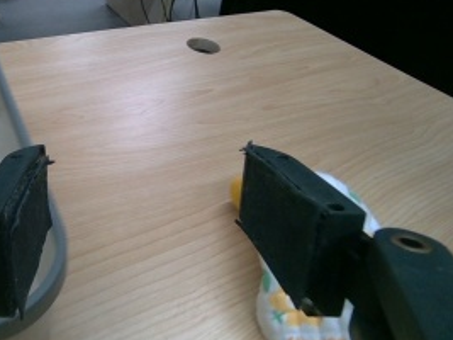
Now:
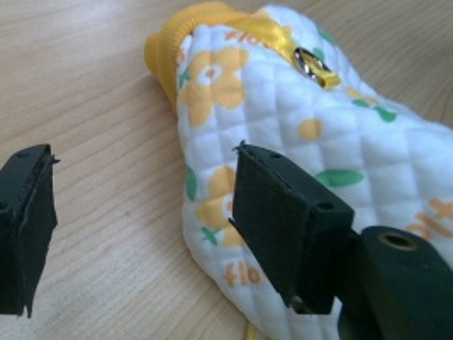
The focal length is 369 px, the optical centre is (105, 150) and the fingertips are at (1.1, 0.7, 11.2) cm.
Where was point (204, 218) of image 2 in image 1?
[274, 304]
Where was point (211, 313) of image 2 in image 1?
out of view
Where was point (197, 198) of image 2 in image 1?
[270, 290]
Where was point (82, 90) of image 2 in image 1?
[183, 207]
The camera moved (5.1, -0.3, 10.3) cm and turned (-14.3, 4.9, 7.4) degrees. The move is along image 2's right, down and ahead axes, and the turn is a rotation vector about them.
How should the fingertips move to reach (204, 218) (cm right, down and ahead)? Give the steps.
In image 1: (274, 304)
Lens distortion: small
Without the rotation = (274, 304) rotated by (14.3, -4.9, -7.4) degrees = (239, 183)
Disparity in x = 239 − 204 = 35 px
Pixels from centre = 239 − 105 = 134 px
Depth = (focal length × move right − pixels from centre × move ahead) ÷ disparity = (369 × 5.1 − 134 × 10.3) ÷ 35 = (1881.9 − 1380.2) ÷ 35 = 501.7 ÷ 35 = 14.3 cm
Right of the camera = (x − centre x) × depth ÷ focal length = (204 − 105) × 14.3 ÷ 369 = 3.8 cm
Down from the camera = (y − centre y) × depth ÷ focal length = (218 − 150) × 14.3 ÷ 369 = 2.6 cm
Offset = (right, down, depth) − fingertips = (3.8, 2.6, 14.3) − (1.1, 0.7, 11.2) = (2.7, 1.9, 3.1) cm
Is that point where the fingertips would close? no
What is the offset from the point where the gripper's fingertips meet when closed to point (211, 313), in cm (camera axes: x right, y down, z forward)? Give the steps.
In image 1: out of view, so can't triangulate
Depth ≈ 14.5 cm
Right of the camera = (x − centre x) × depth ÷ focal length = (211 − 105) × 14.5 ÷ 369 = 4.2 cm
Down from the camera = (y − centre y) × depth ÷ focal length = (313 − 150) × 14.5 ÷ 369 = 6.4 cm
Offset = (right, down, depth) − fingertips = (4.2, 6.4, 14.5) − (1.1, 0.7, 11.2) = (3.1, 5.7, 3.3) cm
Is that point where the fingertips would close? no
